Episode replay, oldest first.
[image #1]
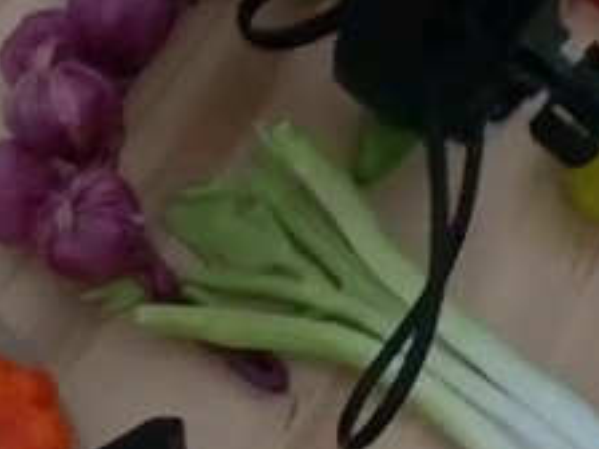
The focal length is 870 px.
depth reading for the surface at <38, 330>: 420 mm
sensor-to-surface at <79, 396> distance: 411 mm
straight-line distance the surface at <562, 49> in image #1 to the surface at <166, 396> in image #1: 249 mm
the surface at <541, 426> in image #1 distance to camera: 411 mm
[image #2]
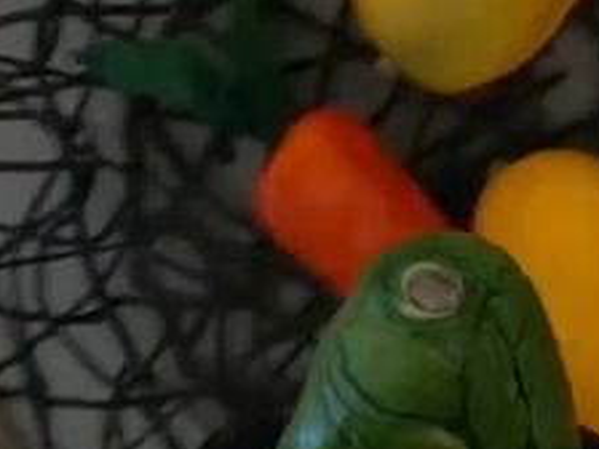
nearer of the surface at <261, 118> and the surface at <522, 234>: The surface at <522, 234>
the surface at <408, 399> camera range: 75 mm
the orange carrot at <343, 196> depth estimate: 235 mm
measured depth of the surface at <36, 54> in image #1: 406 mm
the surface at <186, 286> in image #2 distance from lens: 295 mm
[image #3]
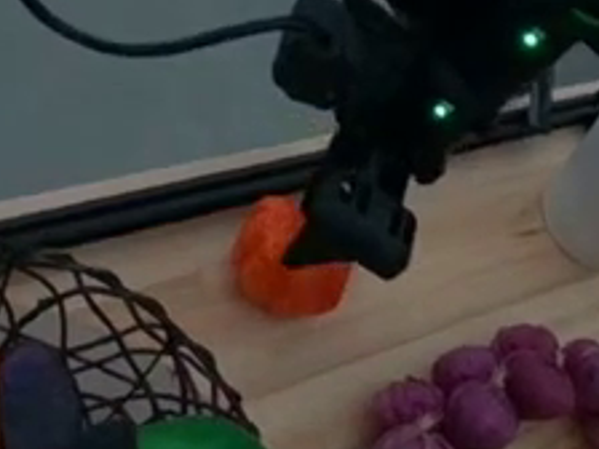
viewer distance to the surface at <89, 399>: 486 mm
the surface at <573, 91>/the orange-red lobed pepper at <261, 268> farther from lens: The surface at <573, 91>
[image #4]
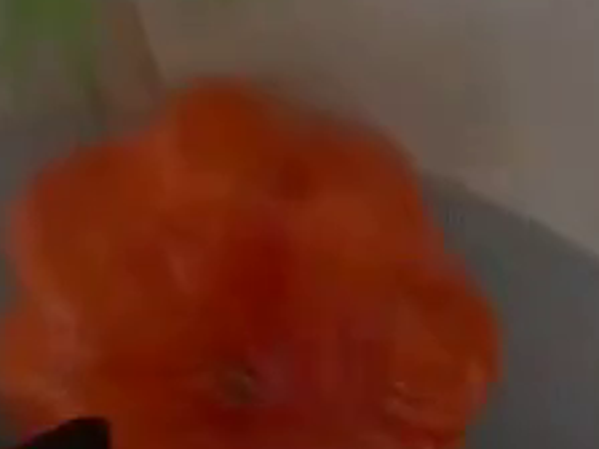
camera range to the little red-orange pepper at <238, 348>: 131 mm
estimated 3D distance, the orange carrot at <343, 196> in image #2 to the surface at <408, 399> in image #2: 161 mm
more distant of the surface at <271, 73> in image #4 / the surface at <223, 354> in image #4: The surface at <271, 73> in image #4
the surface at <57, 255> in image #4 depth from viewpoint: 131 mm
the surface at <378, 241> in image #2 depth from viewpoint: 236 mm
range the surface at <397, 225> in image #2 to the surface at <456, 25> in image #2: 55 mm
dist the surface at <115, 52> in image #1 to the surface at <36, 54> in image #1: 36 mm
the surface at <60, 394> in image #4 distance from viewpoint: 130 mm
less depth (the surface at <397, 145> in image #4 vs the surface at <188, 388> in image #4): The surface at <188, 388> in image #4
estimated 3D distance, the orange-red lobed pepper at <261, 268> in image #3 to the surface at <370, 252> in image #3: 142 mm
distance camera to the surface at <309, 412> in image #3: 542 mm
